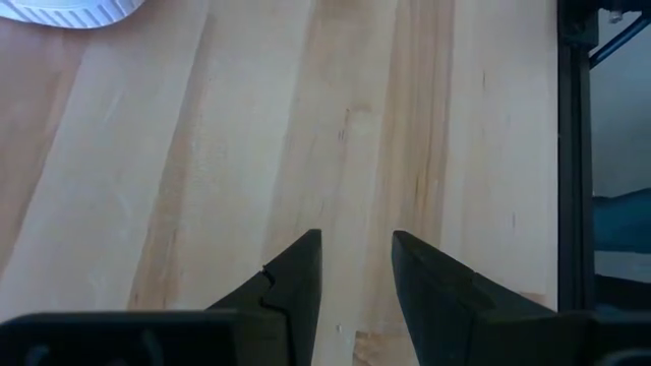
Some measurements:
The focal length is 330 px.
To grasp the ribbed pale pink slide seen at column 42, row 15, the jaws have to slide left.
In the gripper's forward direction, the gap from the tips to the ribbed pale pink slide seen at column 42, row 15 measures 5.5 cm.
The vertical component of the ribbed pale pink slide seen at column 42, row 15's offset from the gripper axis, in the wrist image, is 7.6 cm up.
